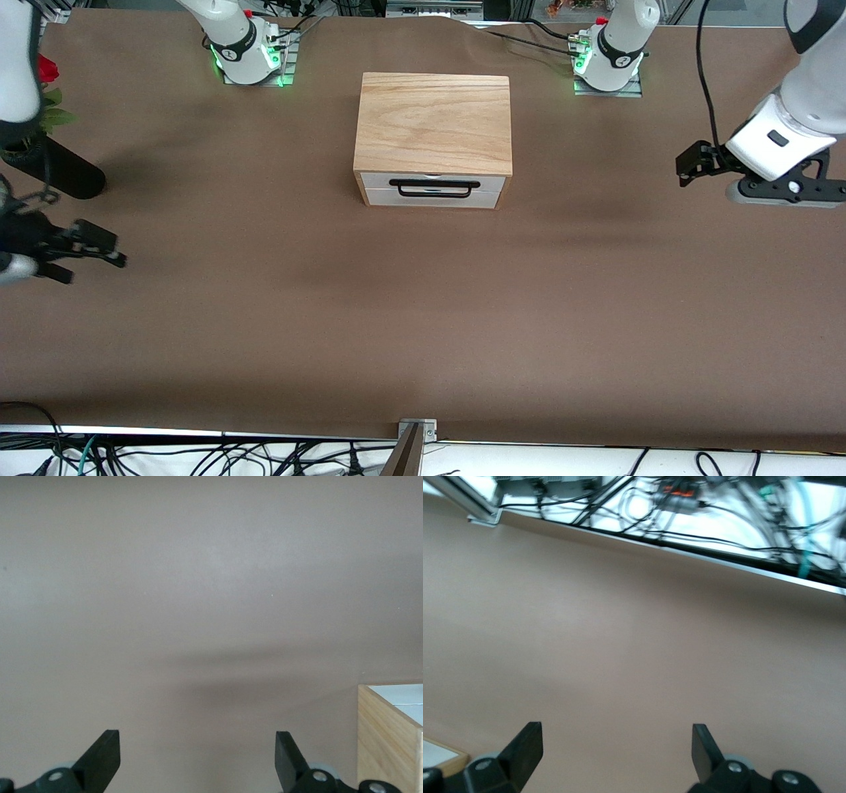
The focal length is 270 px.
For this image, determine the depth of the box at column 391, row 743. 44.4 centimeters
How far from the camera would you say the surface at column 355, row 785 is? 60.1 centimeters
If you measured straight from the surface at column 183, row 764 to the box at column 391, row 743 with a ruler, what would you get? 44.3 centimeters
